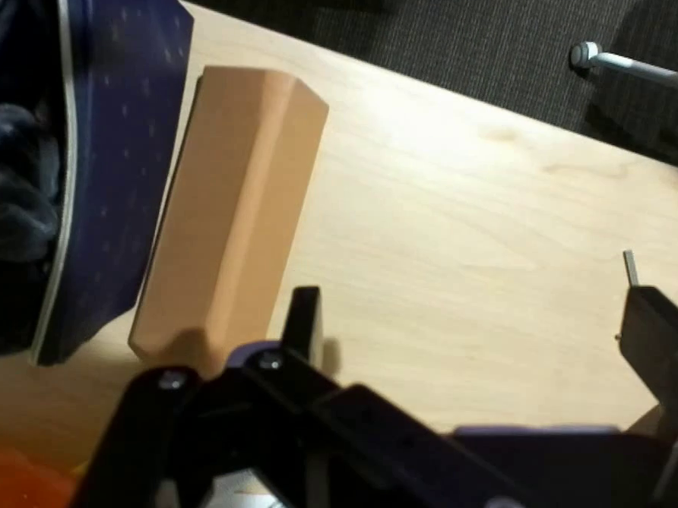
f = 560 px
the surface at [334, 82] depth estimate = 0.330 m
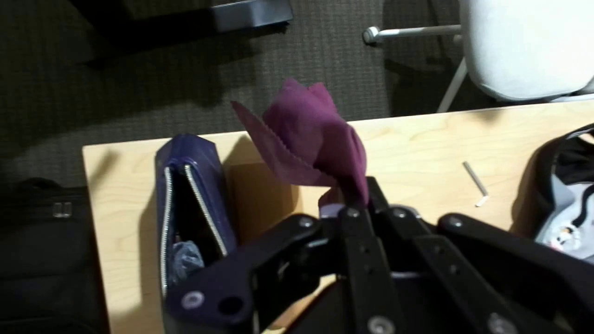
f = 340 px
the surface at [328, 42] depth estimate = 1.175 m
